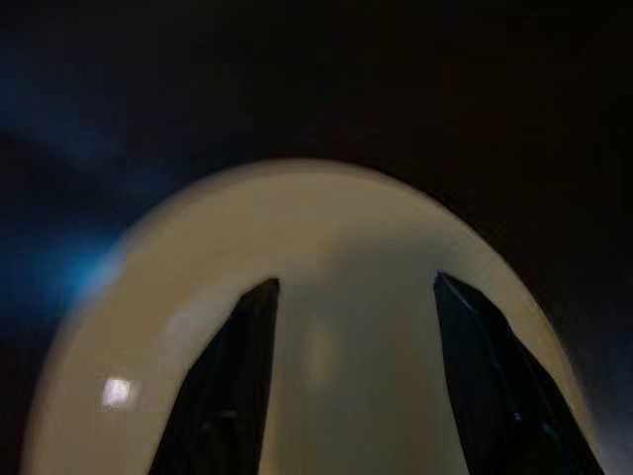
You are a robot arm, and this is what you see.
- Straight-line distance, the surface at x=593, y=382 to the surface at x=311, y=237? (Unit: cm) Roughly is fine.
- 11cm.
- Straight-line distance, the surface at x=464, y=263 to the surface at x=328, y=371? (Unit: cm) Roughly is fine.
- 6cm.
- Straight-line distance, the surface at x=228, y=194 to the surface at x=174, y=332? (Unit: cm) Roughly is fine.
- 6cm.
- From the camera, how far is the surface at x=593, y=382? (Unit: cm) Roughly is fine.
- 14cm.
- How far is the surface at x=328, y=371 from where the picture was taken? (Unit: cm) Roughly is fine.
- 14cm.
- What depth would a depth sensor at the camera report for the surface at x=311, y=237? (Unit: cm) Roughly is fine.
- 16cm.
